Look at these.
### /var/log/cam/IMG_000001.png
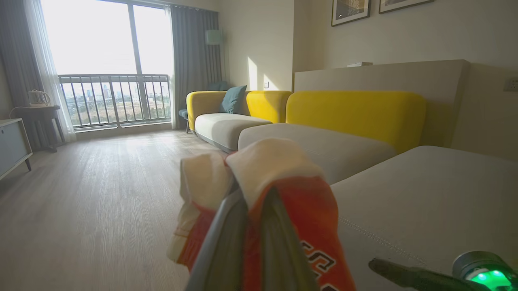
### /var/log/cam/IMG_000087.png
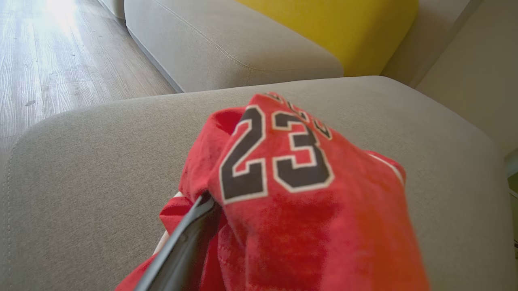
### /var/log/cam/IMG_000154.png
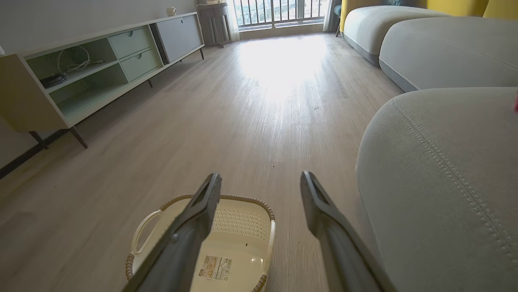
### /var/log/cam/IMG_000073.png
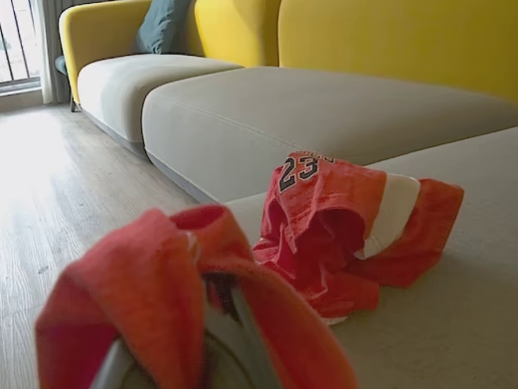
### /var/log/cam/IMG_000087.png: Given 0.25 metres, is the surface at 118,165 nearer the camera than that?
yes

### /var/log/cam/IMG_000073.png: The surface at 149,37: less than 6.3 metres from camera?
yes

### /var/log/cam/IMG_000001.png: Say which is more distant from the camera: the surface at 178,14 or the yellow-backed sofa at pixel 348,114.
the surface at 178,14

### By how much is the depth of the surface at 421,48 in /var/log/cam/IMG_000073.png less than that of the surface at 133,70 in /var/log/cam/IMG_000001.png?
1.79 metres

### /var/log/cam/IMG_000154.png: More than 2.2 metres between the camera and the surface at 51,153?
no

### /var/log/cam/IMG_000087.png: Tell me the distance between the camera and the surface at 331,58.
around 0.68 metres

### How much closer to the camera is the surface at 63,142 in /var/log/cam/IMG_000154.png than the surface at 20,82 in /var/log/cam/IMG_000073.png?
2.21 metres

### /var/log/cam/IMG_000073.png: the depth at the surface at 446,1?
around 1.22 metres

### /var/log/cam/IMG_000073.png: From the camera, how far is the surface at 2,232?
around 1.47 metres

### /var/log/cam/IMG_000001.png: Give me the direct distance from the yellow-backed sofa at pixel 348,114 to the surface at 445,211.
around 1.07 metres

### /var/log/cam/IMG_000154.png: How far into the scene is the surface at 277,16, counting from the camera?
around 3.24 metres

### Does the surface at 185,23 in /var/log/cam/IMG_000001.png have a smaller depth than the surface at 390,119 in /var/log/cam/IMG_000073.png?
no

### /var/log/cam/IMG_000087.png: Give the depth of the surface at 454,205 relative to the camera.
around 0.23 metres

